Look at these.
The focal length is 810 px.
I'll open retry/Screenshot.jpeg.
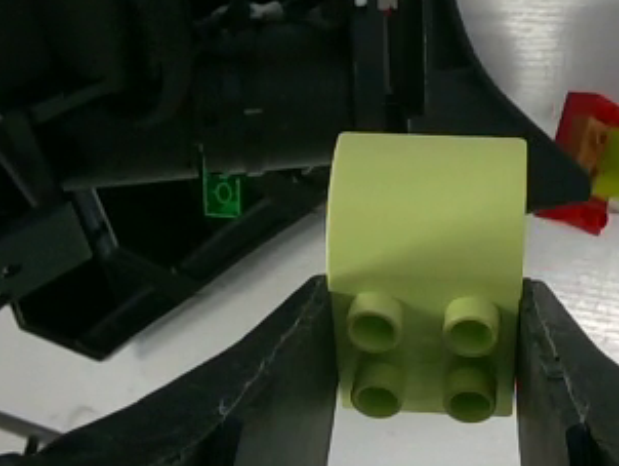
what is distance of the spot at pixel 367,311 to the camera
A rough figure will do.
About 129 millimetres

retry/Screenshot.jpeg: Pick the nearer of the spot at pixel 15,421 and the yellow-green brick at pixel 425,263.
The yellow-green brick at pixel 425,263

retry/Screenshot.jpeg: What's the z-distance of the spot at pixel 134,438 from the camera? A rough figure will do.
About 81 millimetres

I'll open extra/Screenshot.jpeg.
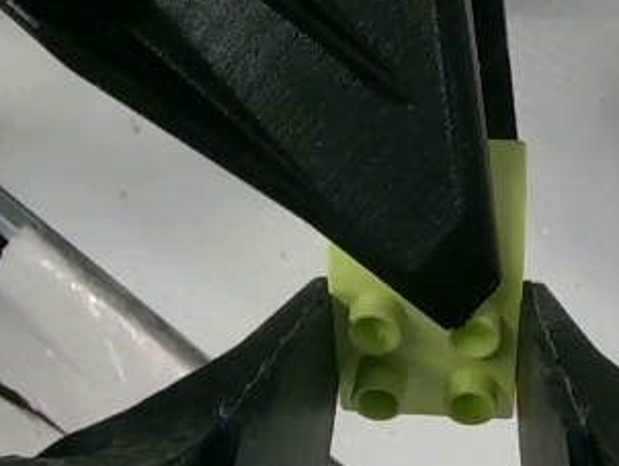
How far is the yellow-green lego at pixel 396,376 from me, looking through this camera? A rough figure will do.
About 137 millimetres

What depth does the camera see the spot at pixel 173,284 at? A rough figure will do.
About 478 millimetres

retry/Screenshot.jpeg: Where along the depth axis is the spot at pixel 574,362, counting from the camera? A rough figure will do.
About 98 millimetres

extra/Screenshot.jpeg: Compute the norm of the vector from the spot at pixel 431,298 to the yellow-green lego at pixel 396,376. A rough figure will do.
About 21 millimetres

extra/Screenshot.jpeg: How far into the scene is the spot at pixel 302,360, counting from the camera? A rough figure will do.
About 115 millimetres

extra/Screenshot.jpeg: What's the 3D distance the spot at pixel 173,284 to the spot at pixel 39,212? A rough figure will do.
About 97 millimetres

